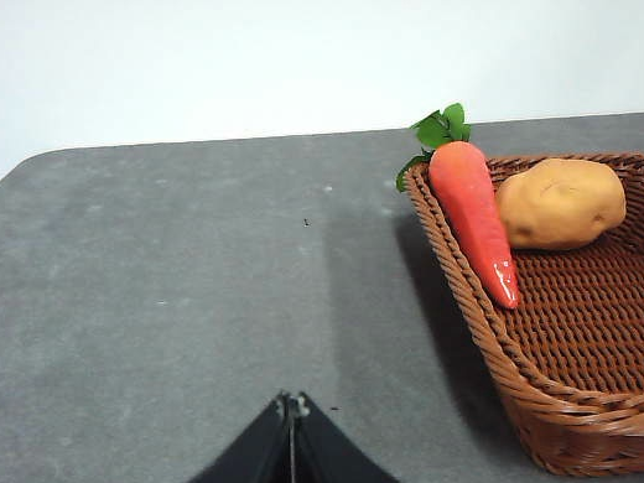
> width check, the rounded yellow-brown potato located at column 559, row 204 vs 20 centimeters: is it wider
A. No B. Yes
A
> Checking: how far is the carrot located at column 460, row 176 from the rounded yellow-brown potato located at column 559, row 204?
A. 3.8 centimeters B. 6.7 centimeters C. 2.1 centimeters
B
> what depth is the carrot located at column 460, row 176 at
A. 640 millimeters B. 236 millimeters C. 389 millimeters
C
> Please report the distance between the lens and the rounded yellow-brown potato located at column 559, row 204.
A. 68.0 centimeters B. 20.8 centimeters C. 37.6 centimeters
C
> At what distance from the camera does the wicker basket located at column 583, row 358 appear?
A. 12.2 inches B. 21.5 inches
A
